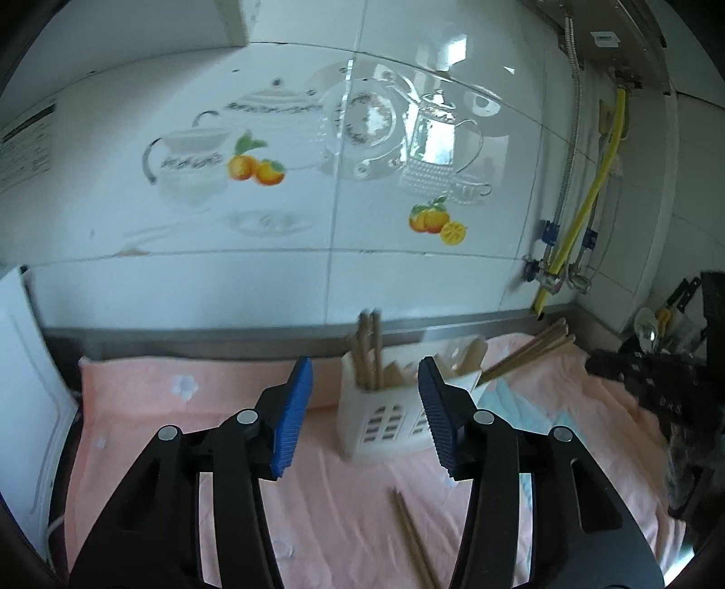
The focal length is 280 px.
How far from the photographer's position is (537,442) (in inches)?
2.60

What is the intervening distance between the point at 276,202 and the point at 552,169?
464 millimetres

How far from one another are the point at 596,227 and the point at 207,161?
77.6 centimetres

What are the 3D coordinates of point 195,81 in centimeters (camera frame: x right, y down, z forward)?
(-18.4, -22.9, 19.3)

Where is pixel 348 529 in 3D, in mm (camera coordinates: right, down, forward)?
(-19, 258, 223)

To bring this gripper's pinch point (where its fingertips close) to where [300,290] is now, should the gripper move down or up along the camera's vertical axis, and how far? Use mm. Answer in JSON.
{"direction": "up", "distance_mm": 38}

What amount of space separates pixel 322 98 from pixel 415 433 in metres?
0.408

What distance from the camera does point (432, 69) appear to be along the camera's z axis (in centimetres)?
26.3

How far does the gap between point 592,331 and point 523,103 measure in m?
0.561

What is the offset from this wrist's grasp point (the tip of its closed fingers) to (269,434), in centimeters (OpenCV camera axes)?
(-2.9, 0.9, -5.6)

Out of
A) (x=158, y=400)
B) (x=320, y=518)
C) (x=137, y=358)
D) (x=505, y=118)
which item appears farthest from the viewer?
(x=505, y=118)

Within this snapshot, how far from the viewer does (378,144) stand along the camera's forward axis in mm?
296

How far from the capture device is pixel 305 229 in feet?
1.045

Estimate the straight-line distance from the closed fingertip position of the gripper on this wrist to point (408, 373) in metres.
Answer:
0.214

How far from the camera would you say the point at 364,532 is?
0.222m

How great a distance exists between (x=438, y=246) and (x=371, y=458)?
0.994ft

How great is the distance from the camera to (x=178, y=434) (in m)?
0.062

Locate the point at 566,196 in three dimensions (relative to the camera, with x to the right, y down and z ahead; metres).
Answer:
(0.346, -0.167, 0.369)

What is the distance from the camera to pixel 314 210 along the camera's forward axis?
31.1cm

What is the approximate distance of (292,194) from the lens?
11.58 inches

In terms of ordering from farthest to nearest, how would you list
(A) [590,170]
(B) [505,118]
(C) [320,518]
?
(A) [590,170], (B) [505,118], (C) [320,518]

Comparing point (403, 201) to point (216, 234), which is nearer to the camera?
point (216, 234)

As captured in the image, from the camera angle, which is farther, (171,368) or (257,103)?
(171,368)

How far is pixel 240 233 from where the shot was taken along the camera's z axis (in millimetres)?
295

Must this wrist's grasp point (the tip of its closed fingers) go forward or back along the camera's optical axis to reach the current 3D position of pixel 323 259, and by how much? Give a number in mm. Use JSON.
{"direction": "forward", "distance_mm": 213}

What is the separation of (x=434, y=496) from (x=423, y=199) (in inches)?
15.01

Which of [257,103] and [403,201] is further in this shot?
[403,201]
